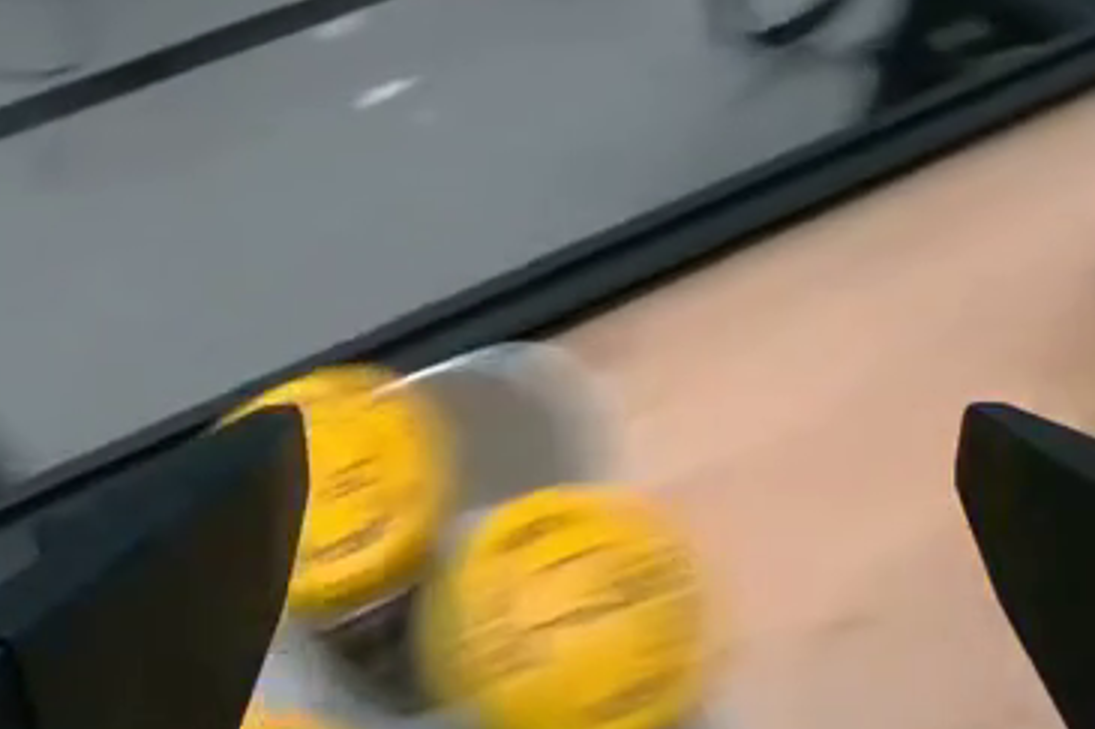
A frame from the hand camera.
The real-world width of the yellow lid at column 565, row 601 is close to 5 cm.
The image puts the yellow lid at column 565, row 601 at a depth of 17 cm.
